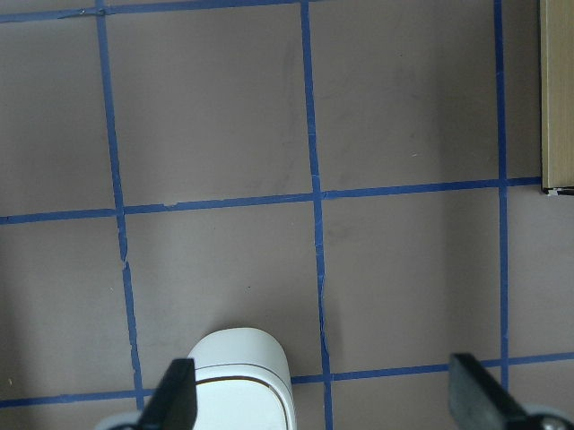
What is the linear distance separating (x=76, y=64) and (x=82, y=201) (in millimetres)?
162

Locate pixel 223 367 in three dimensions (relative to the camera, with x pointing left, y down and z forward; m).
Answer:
(0.068, 0.154, 0.409)

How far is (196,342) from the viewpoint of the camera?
1.743 feet

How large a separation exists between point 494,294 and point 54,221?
1.849ft

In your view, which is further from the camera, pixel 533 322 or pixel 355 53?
pixel 533 322

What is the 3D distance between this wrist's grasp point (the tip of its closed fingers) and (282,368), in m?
0.319

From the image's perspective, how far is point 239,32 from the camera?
49.1 cm

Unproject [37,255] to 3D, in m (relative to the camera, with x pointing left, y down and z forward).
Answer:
(0.316, 0.054, 0.511)

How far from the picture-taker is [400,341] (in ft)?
1.776

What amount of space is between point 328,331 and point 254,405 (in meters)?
0.162

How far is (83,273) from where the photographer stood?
1.693ft

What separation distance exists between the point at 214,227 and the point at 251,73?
0.632ft

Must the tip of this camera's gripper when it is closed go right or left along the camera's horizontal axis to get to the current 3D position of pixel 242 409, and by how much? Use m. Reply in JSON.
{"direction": "left", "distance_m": 0.059}

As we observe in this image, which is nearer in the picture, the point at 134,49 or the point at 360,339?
the point at 134,49

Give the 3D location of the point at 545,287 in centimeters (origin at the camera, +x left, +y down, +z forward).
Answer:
(-33.1, 9.8, 54.0)

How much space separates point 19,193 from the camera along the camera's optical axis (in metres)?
0.501

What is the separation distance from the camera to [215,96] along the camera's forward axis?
498 mm

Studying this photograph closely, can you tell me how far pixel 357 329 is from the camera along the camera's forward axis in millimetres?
538

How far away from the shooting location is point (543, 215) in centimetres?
53.0

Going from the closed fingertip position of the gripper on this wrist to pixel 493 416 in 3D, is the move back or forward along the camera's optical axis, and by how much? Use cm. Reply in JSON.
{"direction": "back", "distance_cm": 4.6}

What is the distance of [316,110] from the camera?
50.5cm

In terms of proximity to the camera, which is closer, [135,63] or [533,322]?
[135,63]

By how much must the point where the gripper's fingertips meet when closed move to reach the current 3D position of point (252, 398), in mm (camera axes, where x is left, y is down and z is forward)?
(49, 120, 241)

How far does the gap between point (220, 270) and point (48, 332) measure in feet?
0.761

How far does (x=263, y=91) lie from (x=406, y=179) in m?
0.207
